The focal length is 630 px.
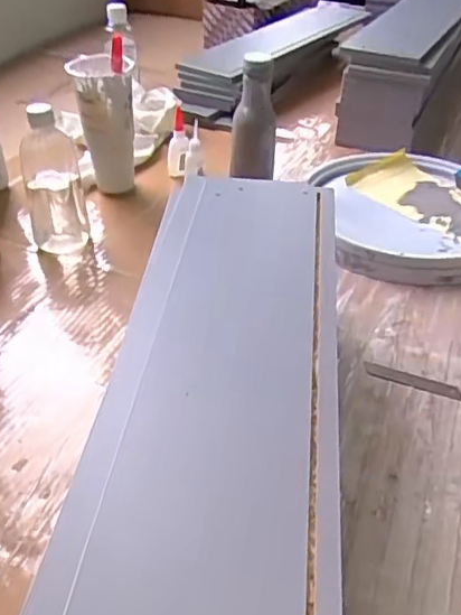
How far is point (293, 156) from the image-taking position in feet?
3.679

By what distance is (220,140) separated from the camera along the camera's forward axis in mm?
1202

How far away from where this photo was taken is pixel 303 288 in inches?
27.06

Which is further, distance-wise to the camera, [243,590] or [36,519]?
[243,590]

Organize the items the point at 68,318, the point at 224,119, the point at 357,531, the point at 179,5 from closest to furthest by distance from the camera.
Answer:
the point at 357,531, the point at 68,318, the point at 224,119, the point at 179,5

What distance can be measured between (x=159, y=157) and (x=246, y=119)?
9.25 inches

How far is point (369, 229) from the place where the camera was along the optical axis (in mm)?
814

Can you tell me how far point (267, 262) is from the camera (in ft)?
2.192

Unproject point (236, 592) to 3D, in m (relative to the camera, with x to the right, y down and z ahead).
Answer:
(0.007, 0.341, 0.747)

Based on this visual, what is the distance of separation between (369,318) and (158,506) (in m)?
0.334

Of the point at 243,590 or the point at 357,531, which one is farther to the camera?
the point at 243,590

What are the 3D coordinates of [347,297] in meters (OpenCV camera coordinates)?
(0.141, -0.012, 0.758)

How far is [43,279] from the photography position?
0.853 meters

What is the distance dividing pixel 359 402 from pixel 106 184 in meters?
0.549

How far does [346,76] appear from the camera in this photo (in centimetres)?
103.1

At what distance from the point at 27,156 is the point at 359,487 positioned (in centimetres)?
56.5

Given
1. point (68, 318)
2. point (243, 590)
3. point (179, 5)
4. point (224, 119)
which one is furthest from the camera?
point (179, 5)

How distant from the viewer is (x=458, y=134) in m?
1.235

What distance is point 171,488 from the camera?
0.746m

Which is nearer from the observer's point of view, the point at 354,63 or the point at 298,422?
the point at 298,422

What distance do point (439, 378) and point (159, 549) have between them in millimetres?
383

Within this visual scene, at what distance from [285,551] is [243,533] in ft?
0.186

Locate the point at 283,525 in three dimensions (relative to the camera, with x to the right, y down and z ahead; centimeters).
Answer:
(6.5, 26.8, 76.7)
